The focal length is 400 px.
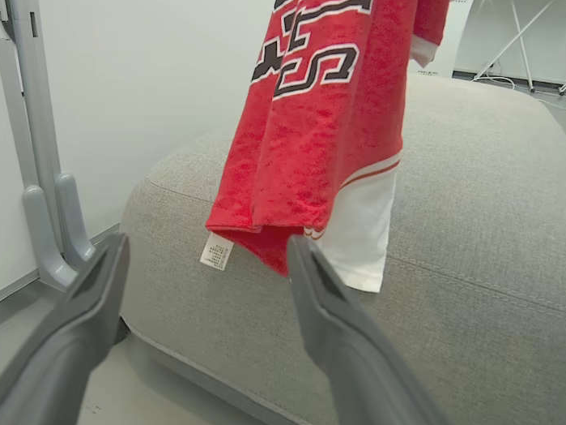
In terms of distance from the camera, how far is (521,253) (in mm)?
360

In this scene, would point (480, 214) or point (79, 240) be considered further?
point (79, 240)

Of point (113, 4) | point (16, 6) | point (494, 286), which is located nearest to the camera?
point (494, 286)

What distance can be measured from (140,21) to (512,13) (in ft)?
8.632

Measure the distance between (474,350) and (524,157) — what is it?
0.898ft

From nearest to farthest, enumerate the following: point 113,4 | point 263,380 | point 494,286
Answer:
point 494,286
point 263,380
point 113,4

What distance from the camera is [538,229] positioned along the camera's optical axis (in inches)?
14.99

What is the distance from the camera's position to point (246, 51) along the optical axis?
3.739 ft

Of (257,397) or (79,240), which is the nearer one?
(257,397)

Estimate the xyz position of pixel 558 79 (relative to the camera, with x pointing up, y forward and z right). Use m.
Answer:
(0.806, 2.767, 1.648)

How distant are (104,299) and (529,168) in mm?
502

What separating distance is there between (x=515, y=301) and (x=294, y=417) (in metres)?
0.236

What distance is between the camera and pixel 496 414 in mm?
336

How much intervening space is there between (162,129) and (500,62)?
259.9cm

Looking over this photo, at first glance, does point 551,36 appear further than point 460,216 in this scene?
Yes

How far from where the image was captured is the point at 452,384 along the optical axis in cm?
34.3

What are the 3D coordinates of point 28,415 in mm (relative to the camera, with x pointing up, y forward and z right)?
(-33, 55, -40)

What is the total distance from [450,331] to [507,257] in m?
0.076

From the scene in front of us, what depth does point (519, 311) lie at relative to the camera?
335 millimetres

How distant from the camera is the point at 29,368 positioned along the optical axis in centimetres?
6.2

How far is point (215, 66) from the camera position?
1009 millimetres

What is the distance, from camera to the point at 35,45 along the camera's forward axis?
0.524 meters

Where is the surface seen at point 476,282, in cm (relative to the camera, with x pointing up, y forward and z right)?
(-5.6, 34.6, 14.9)
